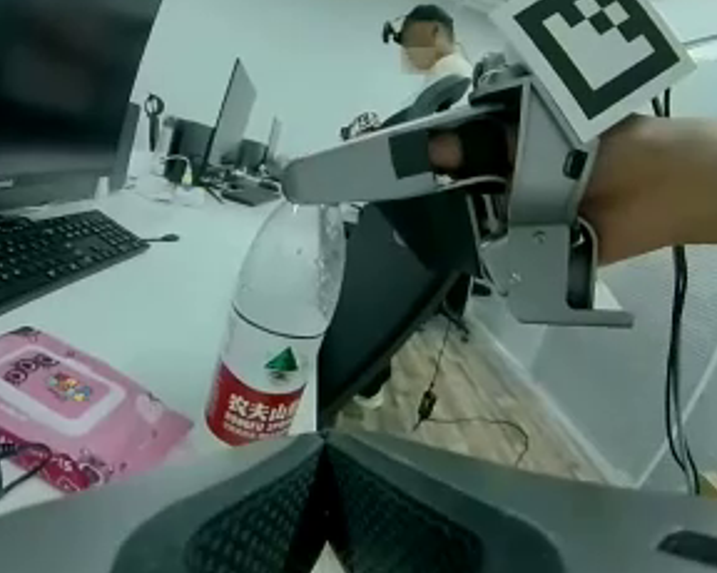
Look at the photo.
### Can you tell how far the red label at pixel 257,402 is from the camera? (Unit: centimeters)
It's roughly 22.4 cm from the lens.

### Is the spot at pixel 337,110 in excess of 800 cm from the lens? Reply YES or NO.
NO

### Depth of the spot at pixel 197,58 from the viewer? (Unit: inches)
Close to 108.6 in.

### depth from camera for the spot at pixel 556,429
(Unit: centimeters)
I'd estimate 209.9 cm.

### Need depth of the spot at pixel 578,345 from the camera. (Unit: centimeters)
224.3 cm from the camera.

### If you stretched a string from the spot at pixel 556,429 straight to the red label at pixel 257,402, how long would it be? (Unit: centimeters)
It's about 238.7 cm.

